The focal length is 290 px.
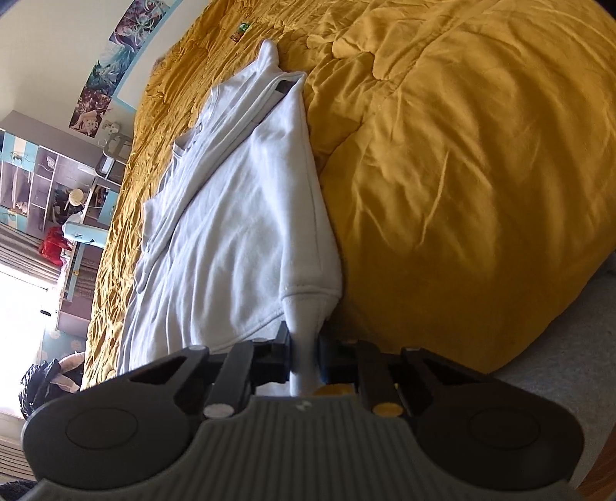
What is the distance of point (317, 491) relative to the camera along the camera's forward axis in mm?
35

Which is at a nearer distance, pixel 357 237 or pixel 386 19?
pixel 357 237

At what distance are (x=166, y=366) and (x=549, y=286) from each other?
150 mm

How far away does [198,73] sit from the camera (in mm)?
1137

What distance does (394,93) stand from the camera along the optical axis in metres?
0.149

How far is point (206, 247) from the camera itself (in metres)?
0.238

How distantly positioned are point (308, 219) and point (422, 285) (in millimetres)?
70

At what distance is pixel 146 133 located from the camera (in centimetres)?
135.9

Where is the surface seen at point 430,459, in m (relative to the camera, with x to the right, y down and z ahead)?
(0.023, 0.036, 0.039)

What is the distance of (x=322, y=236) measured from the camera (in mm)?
149

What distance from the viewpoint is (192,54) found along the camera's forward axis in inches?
46.96

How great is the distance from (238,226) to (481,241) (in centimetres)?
17.3

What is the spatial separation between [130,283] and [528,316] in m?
0.668

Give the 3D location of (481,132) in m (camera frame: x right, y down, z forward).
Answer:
(0.079, -0.057, 0.104)

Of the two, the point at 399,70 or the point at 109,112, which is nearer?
the point at 399,70

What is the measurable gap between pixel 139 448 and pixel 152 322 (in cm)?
30.6

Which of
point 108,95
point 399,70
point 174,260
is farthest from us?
point 108,95

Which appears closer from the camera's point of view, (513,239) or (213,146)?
(513,239)

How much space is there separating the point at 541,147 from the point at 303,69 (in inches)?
12.13

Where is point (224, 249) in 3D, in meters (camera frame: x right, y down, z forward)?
(-0.063, -0.008, 0.219)

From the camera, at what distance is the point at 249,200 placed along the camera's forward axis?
228mm

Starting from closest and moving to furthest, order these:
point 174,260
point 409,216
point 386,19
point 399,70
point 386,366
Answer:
1. point 386,366
2. point 409,216
3. point 399,70
4. point 386,19
5. point 174,260

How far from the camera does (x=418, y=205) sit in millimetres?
123
